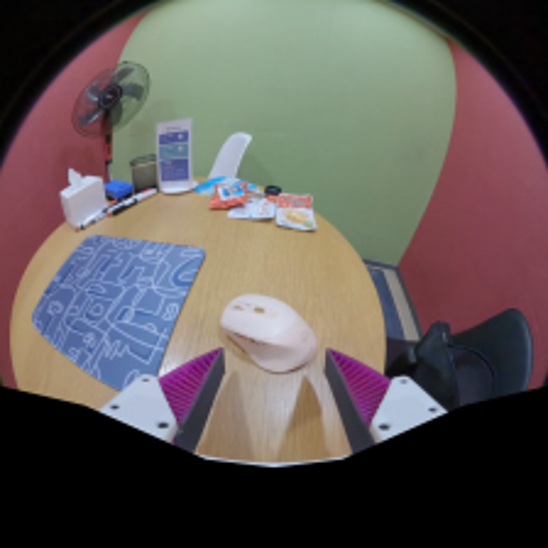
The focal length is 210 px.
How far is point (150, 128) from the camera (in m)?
0.961
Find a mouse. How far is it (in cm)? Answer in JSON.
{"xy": [270, 333], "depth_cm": 20.3}
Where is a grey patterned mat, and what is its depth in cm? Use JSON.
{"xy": [123, 299], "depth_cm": 23.9}
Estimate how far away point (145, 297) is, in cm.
24.9
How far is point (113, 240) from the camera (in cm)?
32.4
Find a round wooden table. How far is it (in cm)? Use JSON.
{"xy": [172, 209], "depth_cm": 43.4}
